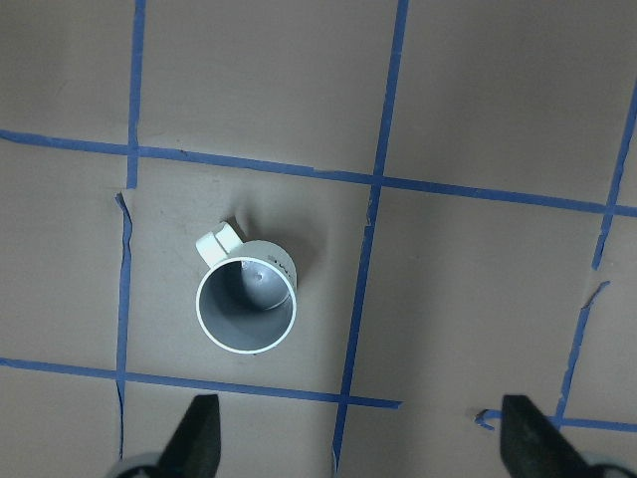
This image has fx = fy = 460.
Left/right offset of the handle with respect to the end effector? Answer in mm.
Answer:
left: 106 millimetres
Please report the distance between the fingertips and the cup. Answer in mm.
Answer:
332 millimetres
What's the along-axis gap between the gripper tips and the handle? Answer in mm.
Answer:
274 millimetres
in the cam frame, jaws up or down toward the handle
Answer:
up
